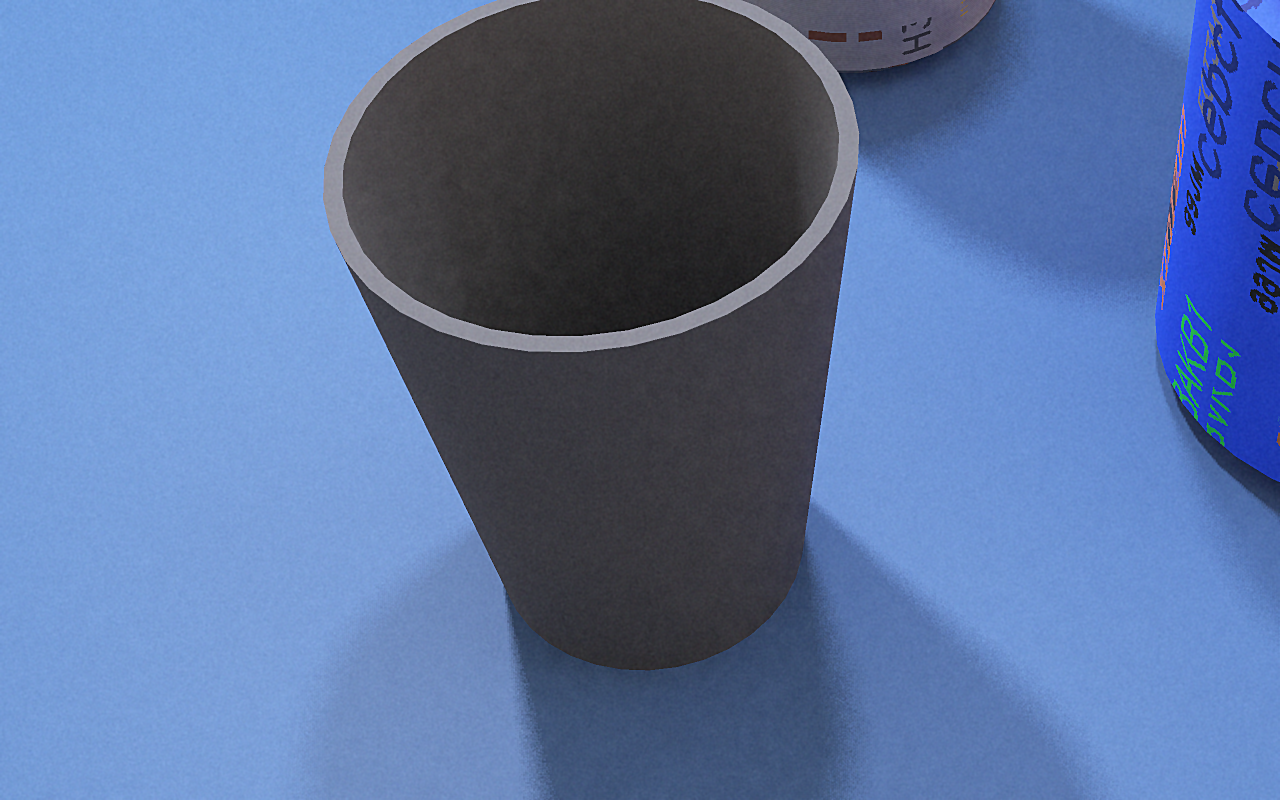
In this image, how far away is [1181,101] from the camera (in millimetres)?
458

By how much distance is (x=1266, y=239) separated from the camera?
1.136ft

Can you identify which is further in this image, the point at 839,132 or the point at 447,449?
the point at 447,449

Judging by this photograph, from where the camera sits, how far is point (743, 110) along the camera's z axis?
34.9 cm

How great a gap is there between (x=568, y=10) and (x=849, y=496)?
110 millimetres

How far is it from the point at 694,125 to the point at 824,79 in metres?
0.038

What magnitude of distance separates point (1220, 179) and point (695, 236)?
91mm

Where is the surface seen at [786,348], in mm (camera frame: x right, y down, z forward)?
(22, -8, 314)

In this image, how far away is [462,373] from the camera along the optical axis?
306 millimetres

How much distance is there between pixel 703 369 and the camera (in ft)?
0.994

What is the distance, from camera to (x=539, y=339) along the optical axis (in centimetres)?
29.5

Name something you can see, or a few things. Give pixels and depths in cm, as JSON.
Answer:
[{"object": "cup", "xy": [600, 230], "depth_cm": 37.7}]

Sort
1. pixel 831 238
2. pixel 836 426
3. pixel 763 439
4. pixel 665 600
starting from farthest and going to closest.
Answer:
pixel 836 426 → pixel 665 600 → pixel 763 439 → pixel 831 238

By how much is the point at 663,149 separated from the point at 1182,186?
92 mm

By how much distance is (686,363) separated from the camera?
0.300 m

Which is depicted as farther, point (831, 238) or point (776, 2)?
point (776, 2)

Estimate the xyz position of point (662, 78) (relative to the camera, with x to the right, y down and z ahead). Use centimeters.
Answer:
(0.4, -5.4, 35.3)

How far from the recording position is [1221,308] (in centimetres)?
36.8
